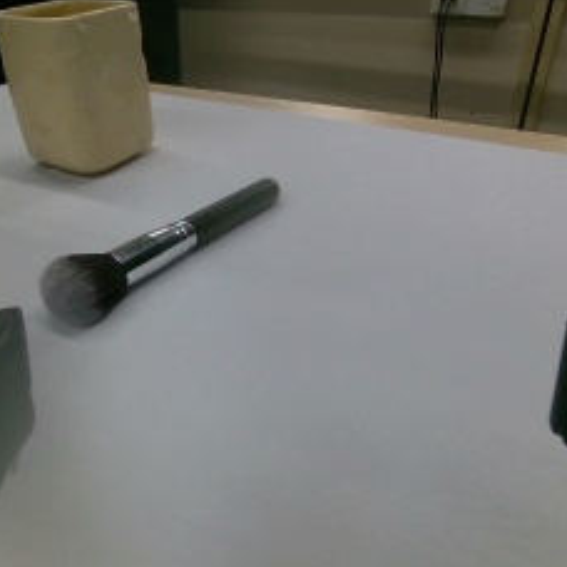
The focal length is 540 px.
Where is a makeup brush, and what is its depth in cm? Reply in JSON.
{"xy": [88, 279], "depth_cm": 24.8}
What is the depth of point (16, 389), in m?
0.078
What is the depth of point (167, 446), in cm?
19.5
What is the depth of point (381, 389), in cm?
21.1
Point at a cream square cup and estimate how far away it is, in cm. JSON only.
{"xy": [70, 38], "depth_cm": 34.3}
